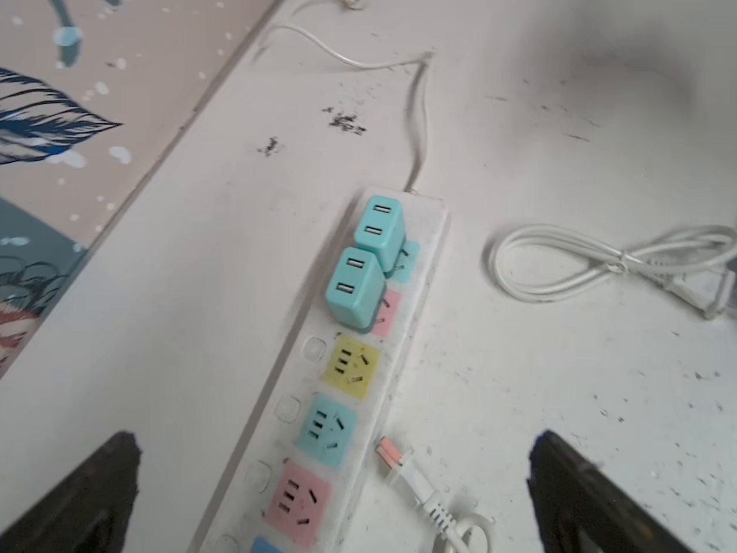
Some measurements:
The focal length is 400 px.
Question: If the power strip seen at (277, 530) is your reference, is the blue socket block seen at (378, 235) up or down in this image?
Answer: up

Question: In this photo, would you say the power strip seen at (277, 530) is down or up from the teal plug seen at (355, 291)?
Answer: down

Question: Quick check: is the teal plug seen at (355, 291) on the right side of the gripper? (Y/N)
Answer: Y

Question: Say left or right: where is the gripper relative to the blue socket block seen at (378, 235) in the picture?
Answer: left

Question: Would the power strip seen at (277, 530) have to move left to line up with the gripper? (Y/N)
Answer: N

